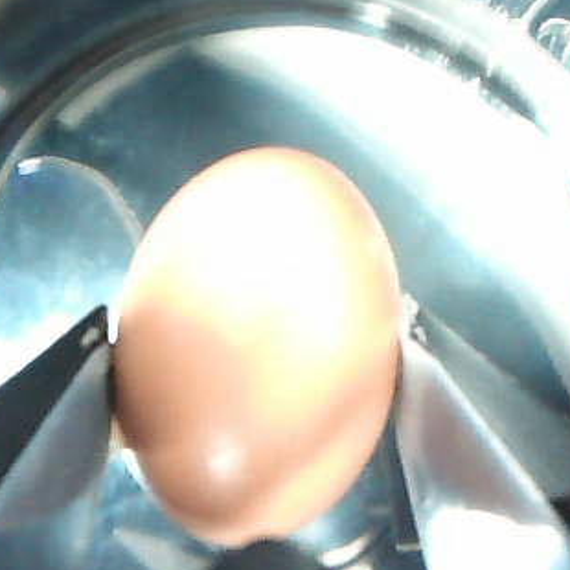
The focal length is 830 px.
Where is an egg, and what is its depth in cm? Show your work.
Pixel: (260, 342)
Endpoints: (117, 342), (398, 350)
Span in pixels = √((398 - 117)² + (350 - 342)²) = 281 px
Actual span ≈ 4.1 cm
Depth = focal length × actual span / span in pixels = 830 × 4.1 / 281 = 12.1 cm
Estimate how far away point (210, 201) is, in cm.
12.2
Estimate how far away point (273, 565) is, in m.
0.084
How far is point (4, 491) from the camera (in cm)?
8.6
